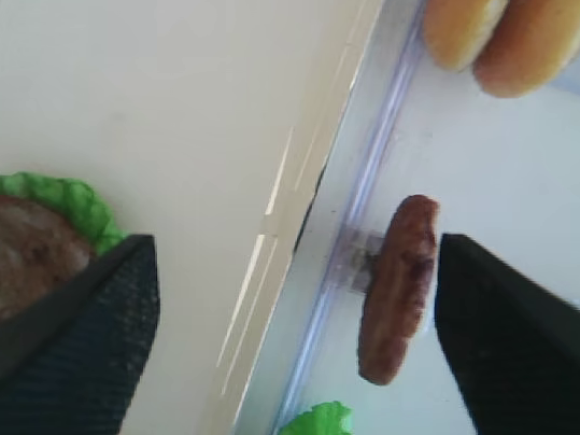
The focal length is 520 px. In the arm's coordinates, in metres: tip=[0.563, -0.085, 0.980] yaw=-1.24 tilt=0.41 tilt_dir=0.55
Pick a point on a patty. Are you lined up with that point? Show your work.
Patty: pixel (16, 250)
Going straight down, the gripper lands at: (323, 207)
Offset right in the picture ≈ -0.164 m
Offset up in the picture ≈ -0.022 m
Picture right, in the arm's axes = (cos(yaw), sin(yaw)) = (cos(-1.24), sin(-1.24)) = (0.325, -0.946)
Picture up, in the arm's axes = (-sin(yaw), cos(yaw)) = (0.946, 0.325)
Move = offset right * picture right + offset up * picture up = -0.164 * (0.325, -0.946) + (-0.022) * (0.946, 0.325) = (-0.074, 0.148) m
New position = tip + move = (0.563, -0.085) + (-0.074, 0.148) = (0.489, 0.063) m
Distance to move = sqrt((-0.074)^2 + 0.148^2) = 0.165 m
Lined up (within 0.02 m)? 0.165 >= 0.02, so no
